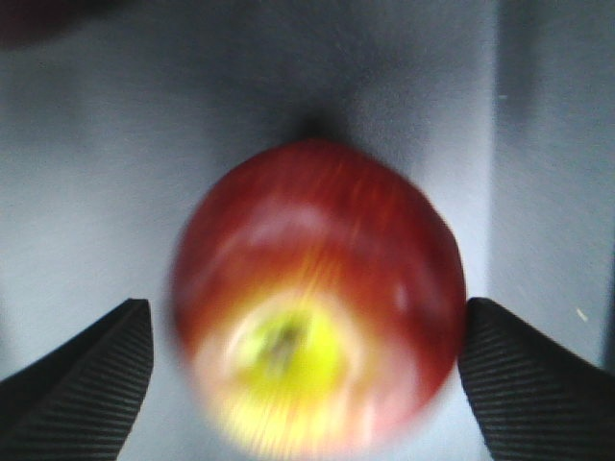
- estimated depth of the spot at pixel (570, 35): 145 millimeters
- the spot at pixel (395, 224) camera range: 95 millimeters
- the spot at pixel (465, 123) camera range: 155 millimeters
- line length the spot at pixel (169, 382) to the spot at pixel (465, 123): 150 millimeters
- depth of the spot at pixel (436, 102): 153 millimeters
